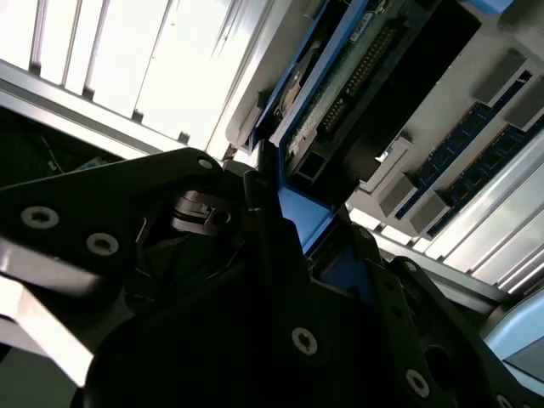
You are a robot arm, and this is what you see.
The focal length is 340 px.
How much farther off is the point at x=530, y=304 than the point at x=385, y=65 (centimeters)?
Answer:
22.9
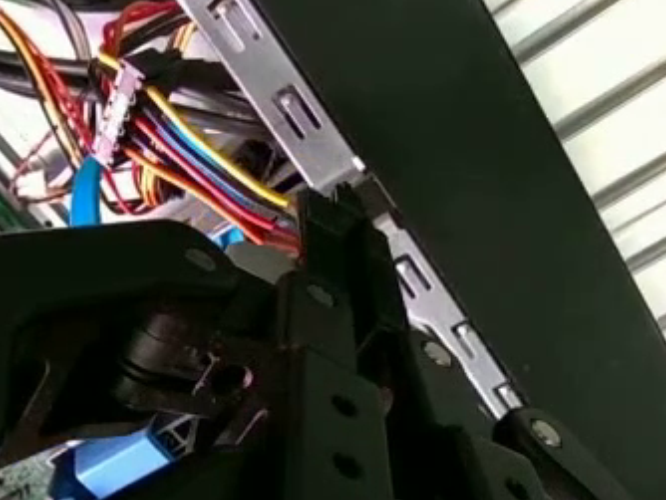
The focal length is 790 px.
How much farther off is the point at x=86, y=94 than the point at x=493, y=273 (centimeters)?
Answer:
7.7
